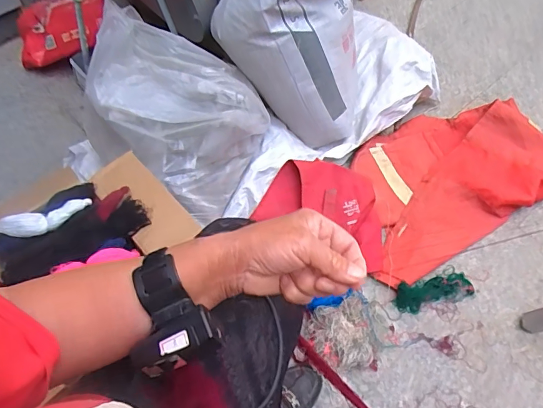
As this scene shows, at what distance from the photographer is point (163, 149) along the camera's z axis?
2.820ft

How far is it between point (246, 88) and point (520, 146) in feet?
2.217

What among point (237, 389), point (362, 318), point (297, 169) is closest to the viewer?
point (237, 389)

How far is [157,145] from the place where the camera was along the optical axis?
85.6 centimetres

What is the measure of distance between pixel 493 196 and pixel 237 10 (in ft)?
2.311

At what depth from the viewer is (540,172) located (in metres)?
0.988

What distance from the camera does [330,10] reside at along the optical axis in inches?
35.74

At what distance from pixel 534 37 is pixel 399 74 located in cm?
64.5

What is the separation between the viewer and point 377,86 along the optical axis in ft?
3.589

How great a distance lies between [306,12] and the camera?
862 millimetres

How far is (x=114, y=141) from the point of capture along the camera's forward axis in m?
1.197

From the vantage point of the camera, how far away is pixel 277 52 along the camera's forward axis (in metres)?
0.886

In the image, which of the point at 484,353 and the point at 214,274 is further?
the point at 484,353

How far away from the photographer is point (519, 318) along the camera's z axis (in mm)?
870

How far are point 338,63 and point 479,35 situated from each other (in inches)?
28.64

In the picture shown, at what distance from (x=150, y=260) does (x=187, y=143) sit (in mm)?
518

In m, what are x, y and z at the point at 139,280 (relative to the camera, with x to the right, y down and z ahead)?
(-0.108, 0.062, 0.354)

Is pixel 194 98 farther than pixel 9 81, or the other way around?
pixel 9 81

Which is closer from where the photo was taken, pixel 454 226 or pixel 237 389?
pixel 237 389

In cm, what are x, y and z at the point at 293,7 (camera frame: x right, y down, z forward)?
(4.5, -39.1, 84.0)

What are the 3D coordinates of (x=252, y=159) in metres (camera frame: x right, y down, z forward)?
(-0.045, -0.104, 0.984)

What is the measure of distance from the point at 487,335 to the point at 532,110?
0.698 metres

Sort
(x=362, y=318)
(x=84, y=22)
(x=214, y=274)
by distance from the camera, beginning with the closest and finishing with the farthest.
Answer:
(x=214, y=274), (x=362, y=318), (x=84, y=22)
